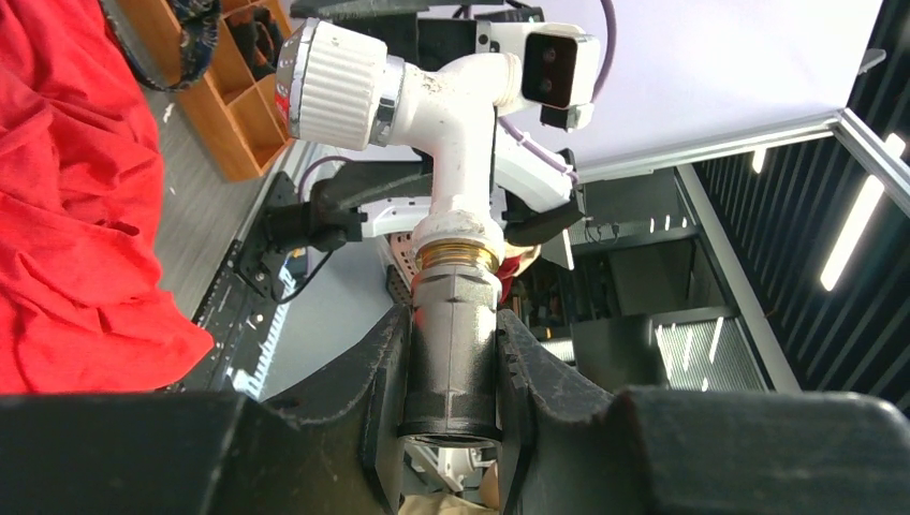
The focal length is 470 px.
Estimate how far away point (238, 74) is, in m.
0.58
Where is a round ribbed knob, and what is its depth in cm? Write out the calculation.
Pixel: (333, 58)
Edge pixels: (313, 141), (342, 28)
Apparent size = sqrt((342 - 313)**2 + (141 - 28)**2) = 117 px
Physical size ~ 3.6 cm
Distance = focal length * physical size / apparent size = 470 * 3.6 / 117 = 14.5 cm
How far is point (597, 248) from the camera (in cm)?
481.9
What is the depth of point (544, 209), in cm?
56.5
